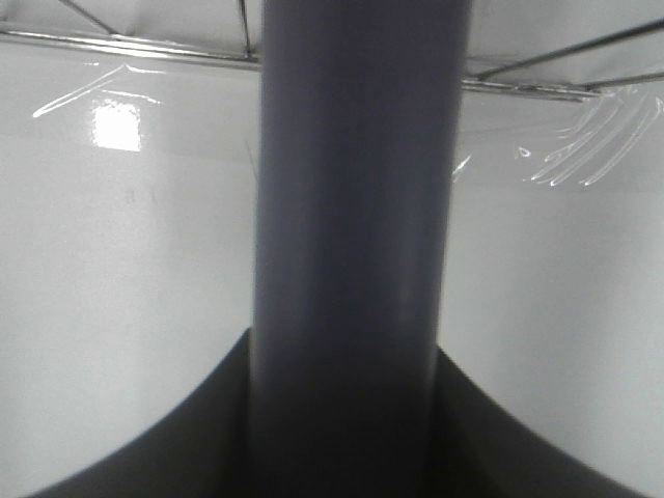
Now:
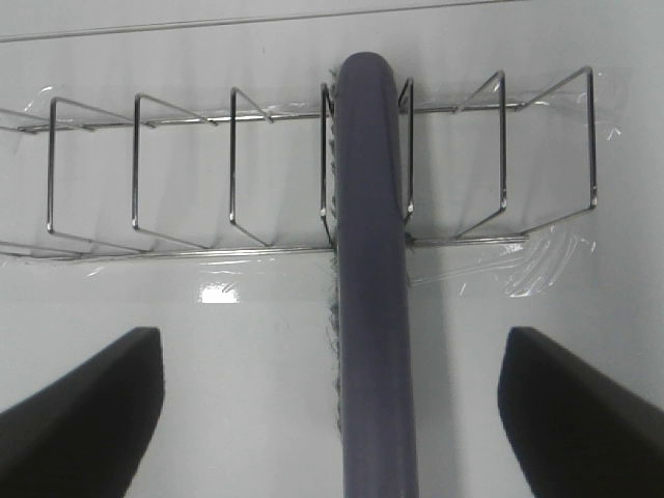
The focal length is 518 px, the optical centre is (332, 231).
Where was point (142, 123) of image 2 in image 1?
out of view
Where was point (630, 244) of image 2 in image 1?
out of view
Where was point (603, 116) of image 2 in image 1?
out of view
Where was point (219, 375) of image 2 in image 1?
[18, 269]
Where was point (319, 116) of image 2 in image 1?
out of view
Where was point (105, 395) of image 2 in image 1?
on the gripper
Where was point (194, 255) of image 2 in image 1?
out of view
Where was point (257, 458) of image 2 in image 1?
[90, 402]
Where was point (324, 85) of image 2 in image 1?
out of view
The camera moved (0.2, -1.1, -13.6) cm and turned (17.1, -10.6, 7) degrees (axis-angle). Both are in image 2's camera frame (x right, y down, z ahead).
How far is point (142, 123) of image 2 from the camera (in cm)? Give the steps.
Same point in image 1: out of view, so can't triangulate
Estimated depth ≈ 31.6 cm
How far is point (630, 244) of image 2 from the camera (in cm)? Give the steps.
Same point in image 1: out of view, so can't triangulate
Estimated depth ≈ 30.2 cm
